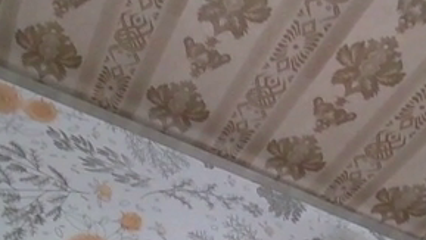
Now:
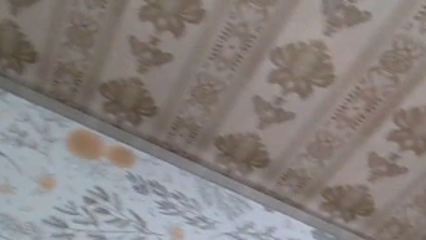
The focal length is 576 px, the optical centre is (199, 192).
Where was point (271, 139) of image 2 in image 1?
[208, 87]
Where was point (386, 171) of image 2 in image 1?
[334, 118]
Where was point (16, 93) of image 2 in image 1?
out of view
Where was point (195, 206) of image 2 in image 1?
[125, 163]
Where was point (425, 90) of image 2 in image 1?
[368, 21]
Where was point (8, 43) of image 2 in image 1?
out of view
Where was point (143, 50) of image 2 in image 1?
out of view
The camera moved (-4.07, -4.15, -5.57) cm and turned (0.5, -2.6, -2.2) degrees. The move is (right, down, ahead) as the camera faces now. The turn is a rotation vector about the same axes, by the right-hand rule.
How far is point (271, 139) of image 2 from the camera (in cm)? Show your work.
Same point in image 1: (208, 87)
Lens distortion: small
Without the rotation = (208, 87) rotated by (-0.5, 2.6, 2.2) degrees = (238, 93)
Parallax in y = 93 - 139 = -46 px
Pixels from centre = 93 - 192 = -99 px
Depth = (focal length * move down - pixels from centre * move ahead) / parallax = (576 * (-4.15) - (-99) * (-5.57)) / (-46) = (-2390.4 - 551.43) / (-46) = -2941.83 / (-46) = 64.0 cm
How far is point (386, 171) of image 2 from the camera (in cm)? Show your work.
Same point in image 1: (334, 118)
Lens distortion: small
Without the rotation = (334, 118) rotated by (-0.5, 2.6, 2.2) degrees = (364, 128)
Parallax in y = 128 - 171 = -43 px
Pixels from centre = 128 - 192 = -64 px
Depth = (focal length * move down - pixels from centre * move ahead) / parallax = (576 * (-4.15) - (-64) * (-5.57)) / (-43) = (-2390.4 - 356.48) / (-43) = -2746.88 / (-43) = 63.9 cm
